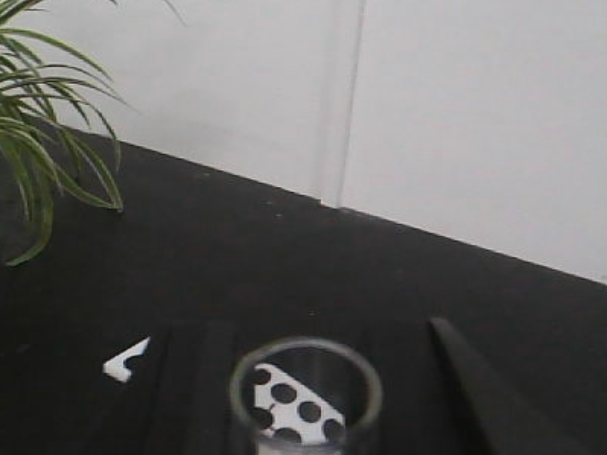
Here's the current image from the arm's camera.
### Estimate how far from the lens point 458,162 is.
95.1 cm.

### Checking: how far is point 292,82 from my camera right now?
101.8 cm.

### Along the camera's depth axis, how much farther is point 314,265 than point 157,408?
78.9 cm.

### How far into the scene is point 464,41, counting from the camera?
89.3 cm.

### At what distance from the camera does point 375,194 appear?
102.1 cm.

